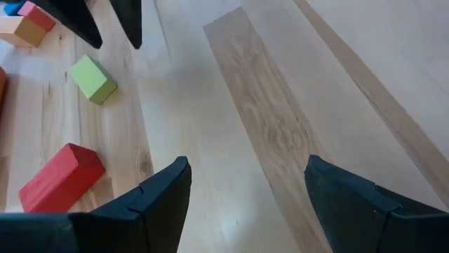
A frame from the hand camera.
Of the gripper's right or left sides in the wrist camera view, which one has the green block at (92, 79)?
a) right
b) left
b)

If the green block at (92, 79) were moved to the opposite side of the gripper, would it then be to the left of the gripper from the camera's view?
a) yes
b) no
b)

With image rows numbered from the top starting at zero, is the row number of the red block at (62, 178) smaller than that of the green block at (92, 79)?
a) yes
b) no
b)

